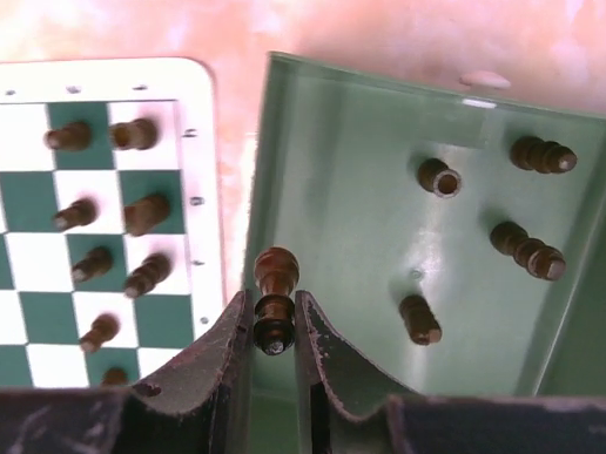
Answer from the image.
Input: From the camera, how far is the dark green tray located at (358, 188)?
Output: 25.1 cm
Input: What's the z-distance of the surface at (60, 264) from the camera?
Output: 27.0 cm
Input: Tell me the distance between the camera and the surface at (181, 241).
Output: 26.3 cm
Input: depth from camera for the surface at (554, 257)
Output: 20.3 cm
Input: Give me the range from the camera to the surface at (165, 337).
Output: 27.9 cm
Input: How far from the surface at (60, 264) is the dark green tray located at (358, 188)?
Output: 18.2 cm
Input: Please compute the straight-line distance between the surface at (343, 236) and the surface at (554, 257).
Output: 10.4 cm
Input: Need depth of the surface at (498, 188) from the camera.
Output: 24.8 cm
